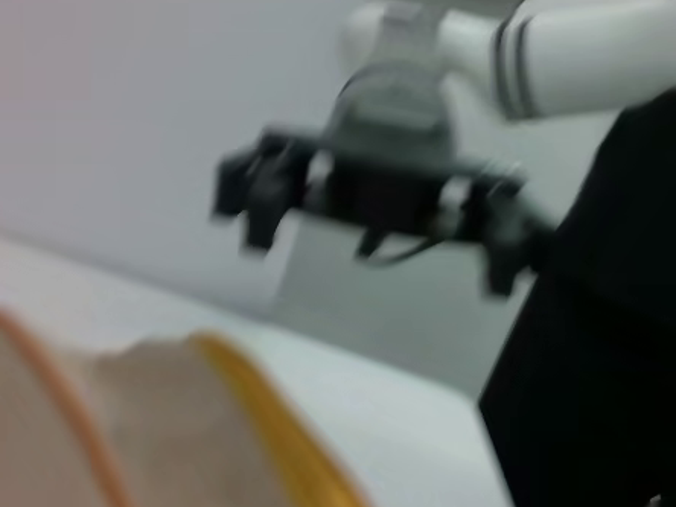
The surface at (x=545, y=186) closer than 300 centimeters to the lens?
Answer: Yep.
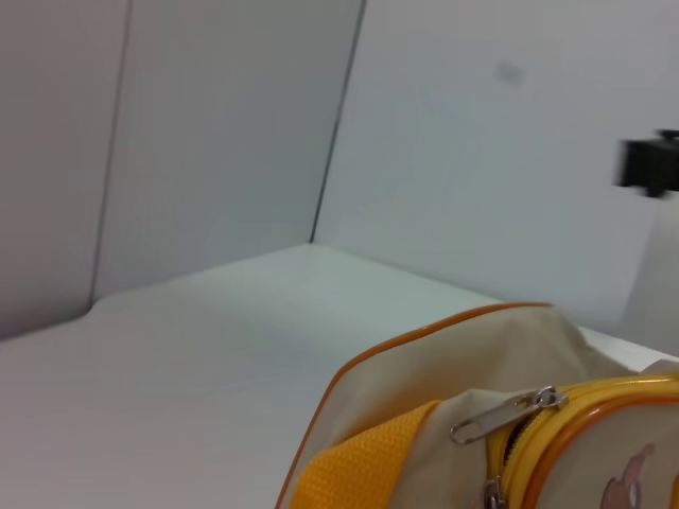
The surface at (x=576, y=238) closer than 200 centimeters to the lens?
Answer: Yep.
